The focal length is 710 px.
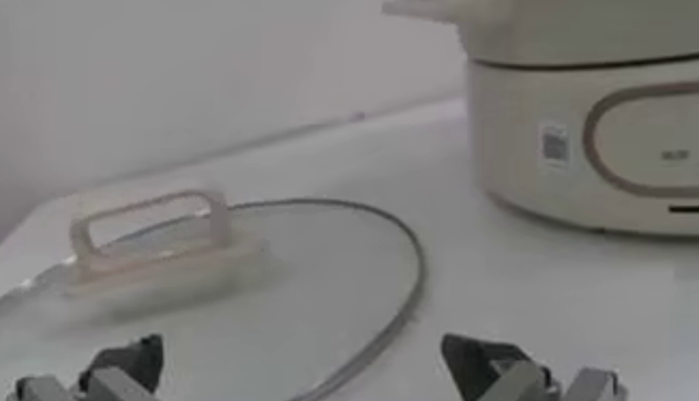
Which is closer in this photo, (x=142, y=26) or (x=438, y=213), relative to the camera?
(x=438, y=213)

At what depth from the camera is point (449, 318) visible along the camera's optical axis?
330 mm

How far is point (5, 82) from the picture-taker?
69.0 centimetres

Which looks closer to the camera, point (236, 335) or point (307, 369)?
point (307, 369)

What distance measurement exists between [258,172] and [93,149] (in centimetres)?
21.1

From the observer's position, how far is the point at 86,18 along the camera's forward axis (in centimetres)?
67.9

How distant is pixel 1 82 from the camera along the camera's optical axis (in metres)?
0.690

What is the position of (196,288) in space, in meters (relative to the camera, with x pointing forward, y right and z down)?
(0.418, -0.093, 0.053)

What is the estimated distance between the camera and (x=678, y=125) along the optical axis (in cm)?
31.7

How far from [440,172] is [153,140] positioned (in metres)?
0.340

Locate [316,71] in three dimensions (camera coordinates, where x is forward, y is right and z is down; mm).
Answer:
(717, -36, -131)

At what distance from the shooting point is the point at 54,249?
561 millimetres

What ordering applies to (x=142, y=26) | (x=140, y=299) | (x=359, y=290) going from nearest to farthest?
(x=359, y=290) → (x=140, y=299) → (x=142, y=26)

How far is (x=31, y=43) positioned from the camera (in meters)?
0.681

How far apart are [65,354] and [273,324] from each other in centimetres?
11.8

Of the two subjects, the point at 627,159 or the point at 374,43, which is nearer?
the point at 627,159

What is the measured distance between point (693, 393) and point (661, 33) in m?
0.148

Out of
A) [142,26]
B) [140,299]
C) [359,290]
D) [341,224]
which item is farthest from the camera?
[142,26]

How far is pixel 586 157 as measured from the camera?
0.347 m

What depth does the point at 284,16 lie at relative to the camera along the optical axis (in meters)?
0.697

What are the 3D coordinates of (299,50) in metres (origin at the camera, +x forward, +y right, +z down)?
(0.709, -0.053, -0.152)

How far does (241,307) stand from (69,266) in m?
0.190

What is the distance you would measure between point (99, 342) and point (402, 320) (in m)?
0.170
